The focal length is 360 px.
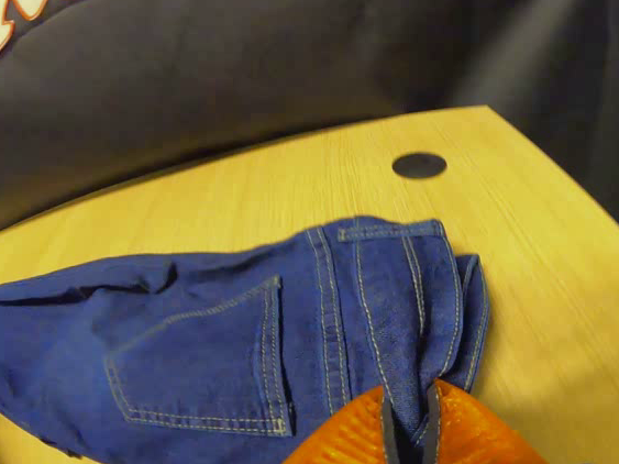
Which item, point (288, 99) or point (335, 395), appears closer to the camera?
point (335, 395)

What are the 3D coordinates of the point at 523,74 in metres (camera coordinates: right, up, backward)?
(0.295, 0.272, -0.399)

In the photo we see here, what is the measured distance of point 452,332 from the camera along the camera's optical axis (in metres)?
0.162

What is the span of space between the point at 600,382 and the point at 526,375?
48 mm

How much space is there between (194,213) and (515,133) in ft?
1.288

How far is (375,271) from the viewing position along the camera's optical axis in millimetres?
199

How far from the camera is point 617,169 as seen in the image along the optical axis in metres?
0.424

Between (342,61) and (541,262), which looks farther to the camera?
(342,61)

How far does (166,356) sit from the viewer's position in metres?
0.202

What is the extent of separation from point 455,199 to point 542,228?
0.084 meters

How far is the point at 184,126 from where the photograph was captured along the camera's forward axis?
1.402 ft

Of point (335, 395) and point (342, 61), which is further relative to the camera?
point (342, 61)

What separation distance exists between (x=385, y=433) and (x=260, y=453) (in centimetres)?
9.2

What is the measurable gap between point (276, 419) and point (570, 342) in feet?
0.583

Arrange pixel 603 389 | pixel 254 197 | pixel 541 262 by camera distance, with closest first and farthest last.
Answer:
1. pixel 603 389
2. pixel 541 262
3. pixel 254 197

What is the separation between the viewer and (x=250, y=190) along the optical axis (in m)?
0.377

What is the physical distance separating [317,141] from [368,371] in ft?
1.129

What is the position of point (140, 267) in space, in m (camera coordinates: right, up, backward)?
(-0.148, -0.032, -0.277)

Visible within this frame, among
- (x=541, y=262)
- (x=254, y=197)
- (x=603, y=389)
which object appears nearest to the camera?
(x=603, y=389)

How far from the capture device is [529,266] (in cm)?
21.4

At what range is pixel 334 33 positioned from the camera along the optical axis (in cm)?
35.0

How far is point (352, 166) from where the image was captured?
37.1 centimetres

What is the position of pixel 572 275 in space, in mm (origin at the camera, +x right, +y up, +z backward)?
(182, -36, -196)
